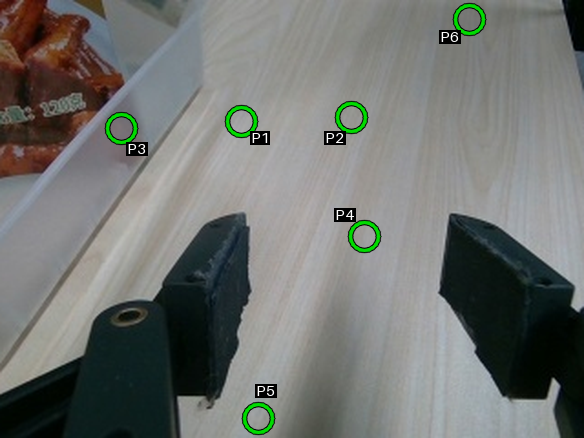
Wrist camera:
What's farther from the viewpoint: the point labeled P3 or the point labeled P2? The point labeled P2
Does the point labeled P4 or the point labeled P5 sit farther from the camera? The point labeled P4
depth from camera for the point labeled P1 239 mm
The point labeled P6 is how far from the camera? 327 mm
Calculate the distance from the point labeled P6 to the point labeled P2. 177 mm
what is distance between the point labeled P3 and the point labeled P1 79 mm
